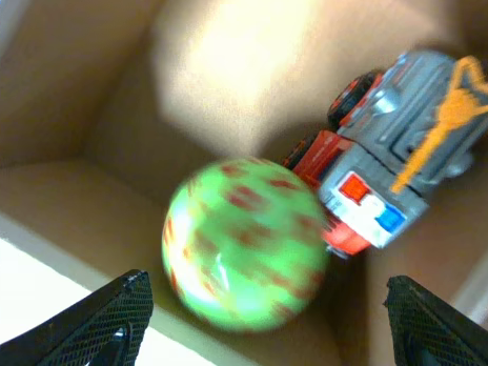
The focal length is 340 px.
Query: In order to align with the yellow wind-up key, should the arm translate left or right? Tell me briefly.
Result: Right.
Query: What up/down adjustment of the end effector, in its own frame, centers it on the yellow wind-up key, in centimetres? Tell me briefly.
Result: About 4.1 cm up.
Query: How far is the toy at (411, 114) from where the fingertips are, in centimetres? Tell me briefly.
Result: 9.3 cm from the fingertips.
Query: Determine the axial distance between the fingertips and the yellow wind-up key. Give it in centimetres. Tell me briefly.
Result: Around 5.5 cm to go.
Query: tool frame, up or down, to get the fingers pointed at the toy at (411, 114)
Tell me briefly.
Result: It's up.
